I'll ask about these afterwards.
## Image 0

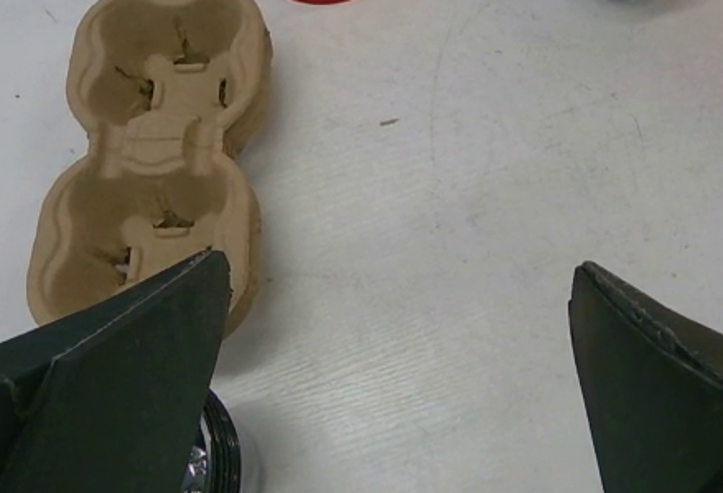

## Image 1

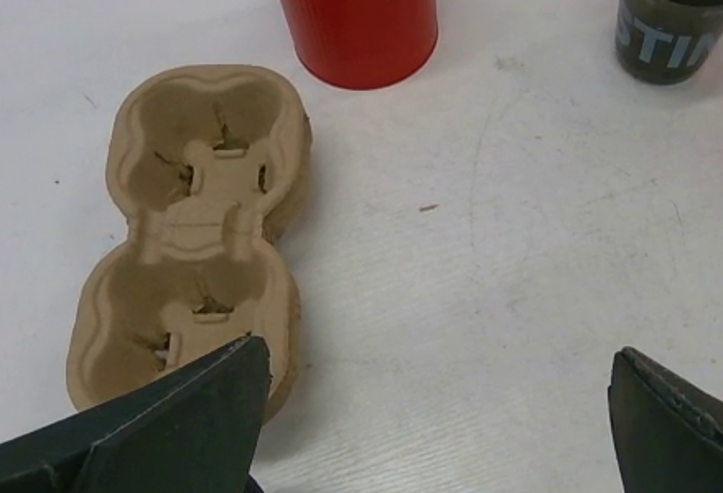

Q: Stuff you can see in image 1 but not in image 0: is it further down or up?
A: Up
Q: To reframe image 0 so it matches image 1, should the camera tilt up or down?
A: Up
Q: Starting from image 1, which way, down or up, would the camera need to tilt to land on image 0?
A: Down
